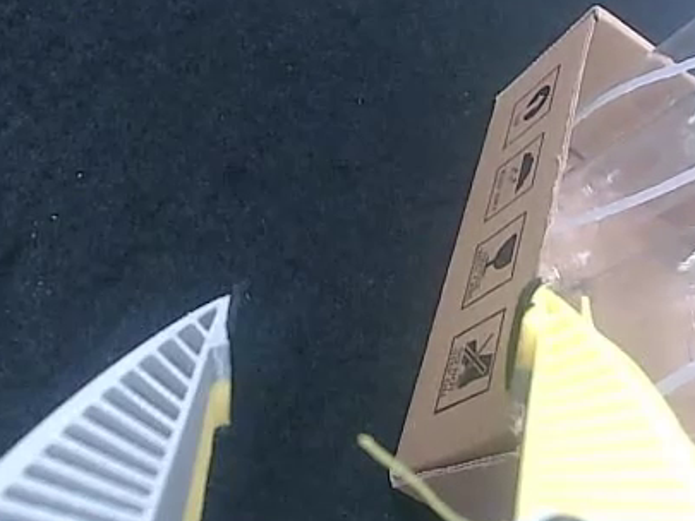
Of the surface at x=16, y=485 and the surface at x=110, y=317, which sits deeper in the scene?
surface at x=110, y=317
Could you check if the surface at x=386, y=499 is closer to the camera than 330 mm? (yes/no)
yes
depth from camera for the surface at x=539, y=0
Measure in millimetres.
321
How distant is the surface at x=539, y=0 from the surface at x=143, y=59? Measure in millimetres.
181
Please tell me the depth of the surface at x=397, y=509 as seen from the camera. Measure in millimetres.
203
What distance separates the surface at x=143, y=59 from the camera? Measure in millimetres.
217
